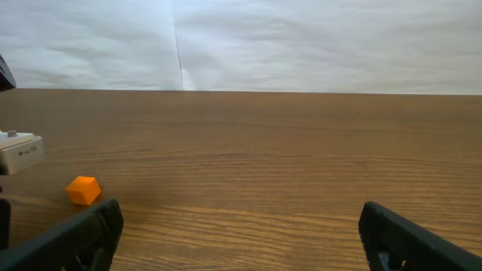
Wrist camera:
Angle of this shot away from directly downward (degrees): 57
